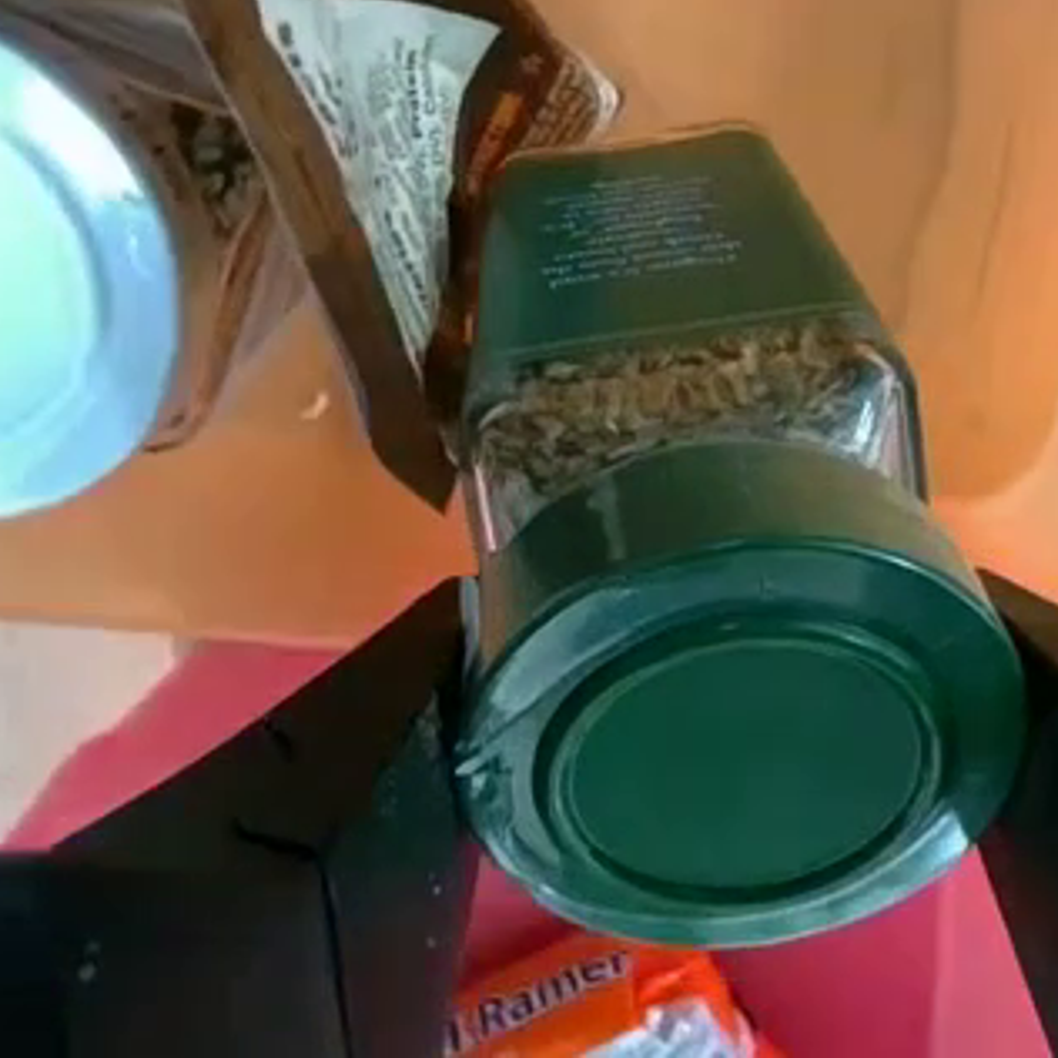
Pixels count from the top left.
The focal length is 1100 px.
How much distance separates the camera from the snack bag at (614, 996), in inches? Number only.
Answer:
9.1
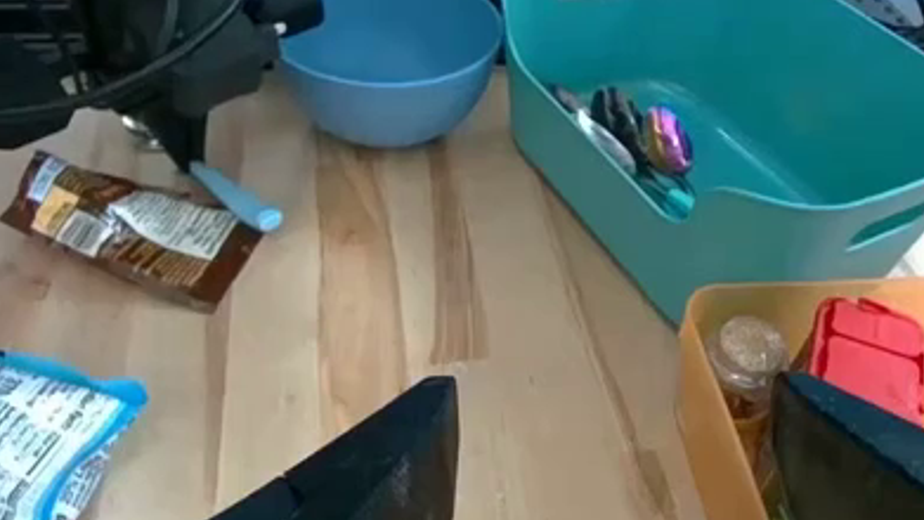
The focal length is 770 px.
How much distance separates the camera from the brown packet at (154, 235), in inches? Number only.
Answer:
16.3
